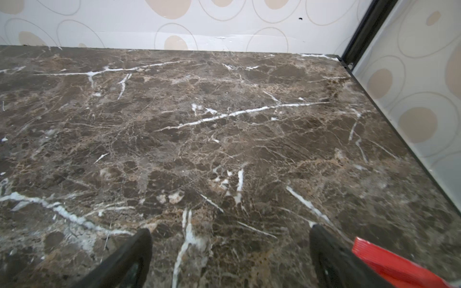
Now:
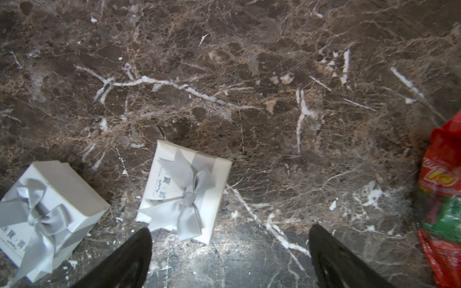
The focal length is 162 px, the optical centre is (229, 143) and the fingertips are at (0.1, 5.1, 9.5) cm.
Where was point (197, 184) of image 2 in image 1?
out of view
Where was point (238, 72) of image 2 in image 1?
[124, 189]
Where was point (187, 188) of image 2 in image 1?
out of view
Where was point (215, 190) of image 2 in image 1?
out of view
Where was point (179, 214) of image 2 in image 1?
out of view
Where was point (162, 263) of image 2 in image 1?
out of view
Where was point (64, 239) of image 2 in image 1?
out of view
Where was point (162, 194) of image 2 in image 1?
out of view
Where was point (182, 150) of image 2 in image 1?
out of view
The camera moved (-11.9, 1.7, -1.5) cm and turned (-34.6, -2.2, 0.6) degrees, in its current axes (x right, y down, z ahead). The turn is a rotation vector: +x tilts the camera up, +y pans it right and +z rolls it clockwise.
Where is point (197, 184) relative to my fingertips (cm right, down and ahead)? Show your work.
In image 1: out of view, so can't triangulate
Depth ≈ 14.4 cm
Right of the camera ≈ -2.9 cm
Down from the camera ≈ 3.4 cm
From the fingertips = (right, down, depth) - fingertips = (-2.9, 3.4, 14.4) - (0.1, 5.1, 9.5) = (-3.0, -1.7, 4.9) cm
Between the fingers? no
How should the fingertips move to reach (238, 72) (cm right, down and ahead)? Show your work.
In image 1: (124, 189)
Lens distortion: small
Without the rotation = (124, 189) rotated by (34.6, 2.2, -0.6) degrees = (131, 89)
Disparity in x = 131 - 238 = -107 px
Pixels from centre = 131 - 229 = -98 px
Depth = (focal length · move right - pixels from centre · move ahead) / disparity = (162 · (-11.9) - (-98) · (-1.5)) / (-107) = (-1927.8 - 147) / (-107) = -2074.8 / (-107) = 19.4 cm
Right of the camera ≈ 1.1 cm
Down from the camera ≈ -8.0 cm
From the fingertips = (right, down, depth) - fingertips = (1.1, -8.0, 19.4) - (0.1, 5.1, 9.5) = (1.0, -13.1, 9.9) cm
Between the fingers? no
